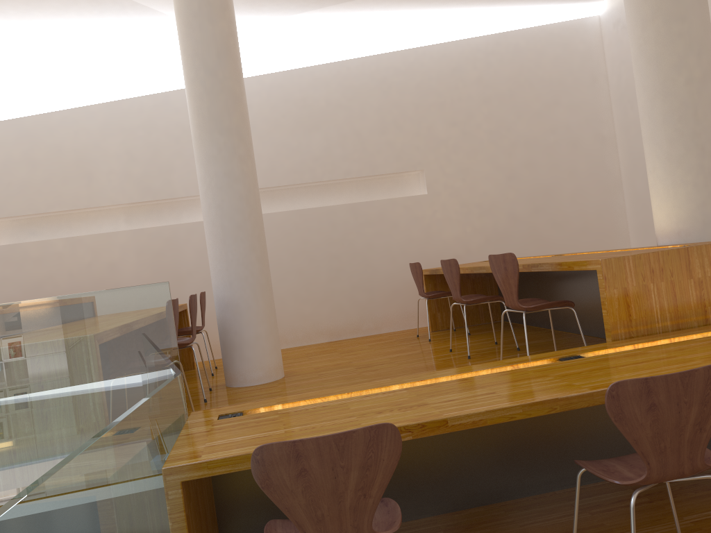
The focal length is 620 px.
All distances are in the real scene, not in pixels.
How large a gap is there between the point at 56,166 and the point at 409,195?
11.6 feet

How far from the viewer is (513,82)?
666 centimetres

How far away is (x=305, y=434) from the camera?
6.34 feet

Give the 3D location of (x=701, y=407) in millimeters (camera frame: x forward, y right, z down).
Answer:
(1727, 971, 396)

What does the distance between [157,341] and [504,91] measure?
527 cm

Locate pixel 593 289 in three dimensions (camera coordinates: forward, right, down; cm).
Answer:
(431, 166, 16)

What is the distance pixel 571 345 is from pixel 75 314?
123 inches

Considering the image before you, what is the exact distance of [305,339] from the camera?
6.26 metres

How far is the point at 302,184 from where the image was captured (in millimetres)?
6346

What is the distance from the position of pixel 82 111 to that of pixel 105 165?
0.57 metres

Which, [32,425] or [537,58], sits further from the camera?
[537,58]

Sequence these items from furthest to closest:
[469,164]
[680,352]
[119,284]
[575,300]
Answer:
1. [469,164]
2. [119,284]
3. [575,300]
4. [680,352]

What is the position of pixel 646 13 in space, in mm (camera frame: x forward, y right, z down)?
(3500, 1652, -1439)

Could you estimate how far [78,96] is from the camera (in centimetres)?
609

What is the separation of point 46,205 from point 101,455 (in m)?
5.08

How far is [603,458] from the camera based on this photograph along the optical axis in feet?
9.05

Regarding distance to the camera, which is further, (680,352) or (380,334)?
(380,334)

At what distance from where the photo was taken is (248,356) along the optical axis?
430 centimetres

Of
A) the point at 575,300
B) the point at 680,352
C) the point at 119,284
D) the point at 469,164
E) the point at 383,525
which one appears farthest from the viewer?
the point at 469,164

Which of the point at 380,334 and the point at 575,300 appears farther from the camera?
the point at 380,334

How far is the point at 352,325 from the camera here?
634 centimetres

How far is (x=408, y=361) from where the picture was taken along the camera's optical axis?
4.41 meters

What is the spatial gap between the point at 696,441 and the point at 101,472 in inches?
63.2
